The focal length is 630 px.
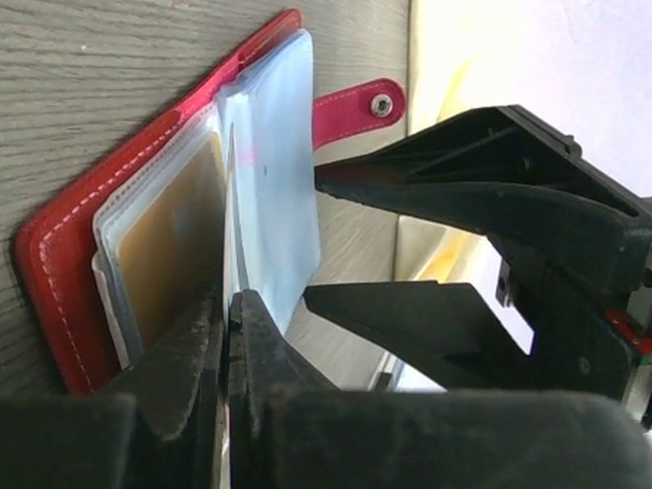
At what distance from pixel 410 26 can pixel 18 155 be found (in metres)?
0.465

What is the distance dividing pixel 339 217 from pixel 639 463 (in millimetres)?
307

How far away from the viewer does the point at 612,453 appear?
0.035 metres

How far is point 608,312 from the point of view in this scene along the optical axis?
205 mm

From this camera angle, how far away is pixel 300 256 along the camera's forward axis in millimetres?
230

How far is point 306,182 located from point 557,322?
99mm

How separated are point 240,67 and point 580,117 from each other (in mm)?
573

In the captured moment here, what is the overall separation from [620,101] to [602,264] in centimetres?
53.9

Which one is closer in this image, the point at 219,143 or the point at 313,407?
the point at 313,407

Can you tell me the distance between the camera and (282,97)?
19.8 centimetres

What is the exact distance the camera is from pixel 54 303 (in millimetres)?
104

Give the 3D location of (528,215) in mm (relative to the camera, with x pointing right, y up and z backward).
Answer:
(61, 9, -201)

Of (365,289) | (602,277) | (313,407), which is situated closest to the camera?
(313,407)

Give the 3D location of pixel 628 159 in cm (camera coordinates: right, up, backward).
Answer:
(30.0, 8.6, -67.2)

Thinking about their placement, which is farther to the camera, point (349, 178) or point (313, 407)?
point (349, 178)

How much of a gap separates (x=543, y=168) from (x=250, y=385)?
0.540 ft

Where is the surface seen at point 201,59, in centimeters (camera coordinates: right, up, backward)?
(-3.3, 4.9, -16.1)

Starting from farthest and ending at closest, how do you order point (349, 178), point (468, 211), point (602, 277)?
point (349, 178) > point (468, 211) > point (602, 277)

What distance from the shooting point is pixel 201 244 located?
15.1 cm

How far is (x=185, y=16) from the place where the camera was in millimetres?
150

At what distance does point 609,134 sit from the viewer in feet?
2.202

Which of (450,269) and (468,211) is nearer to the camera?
(468,211)

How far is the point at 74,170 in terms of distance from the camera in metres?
0.113
